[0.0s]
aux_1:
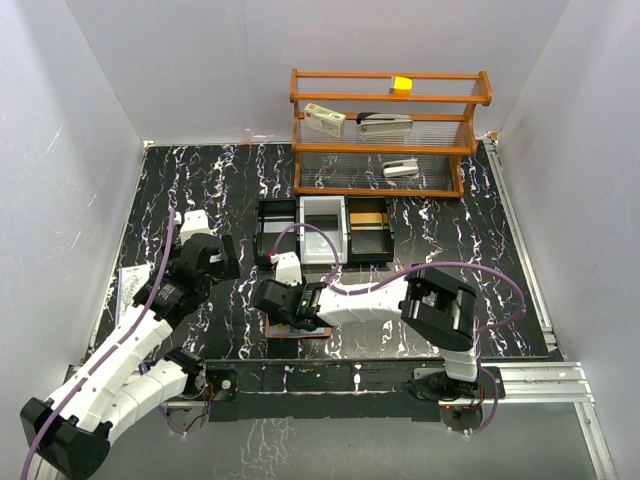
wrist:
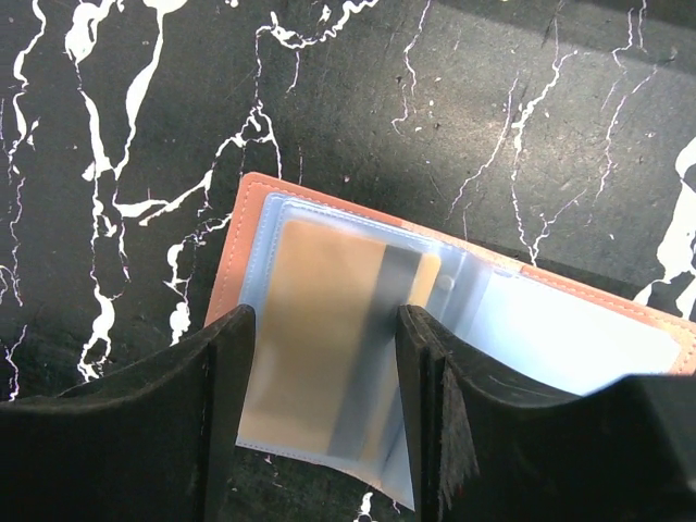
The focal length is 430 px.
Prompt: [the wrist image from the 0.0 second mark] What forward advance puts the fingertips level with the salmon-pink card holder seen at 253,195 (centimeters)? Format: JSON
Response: {"value_cm": 3.4}

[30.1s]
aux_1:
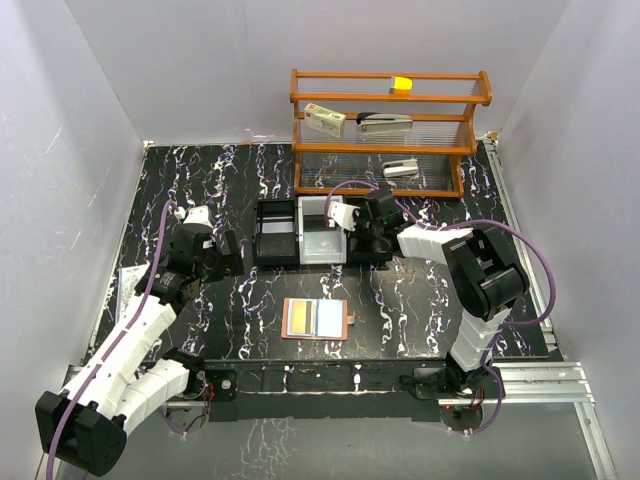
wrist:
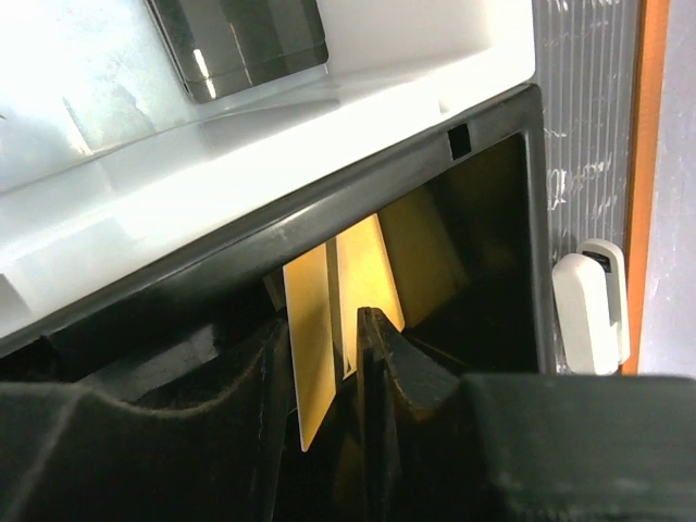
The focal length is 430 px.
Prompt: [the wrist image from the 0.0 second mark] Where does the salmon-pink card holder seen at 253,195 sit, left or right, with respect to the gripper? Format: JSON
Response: {"value": "left"}

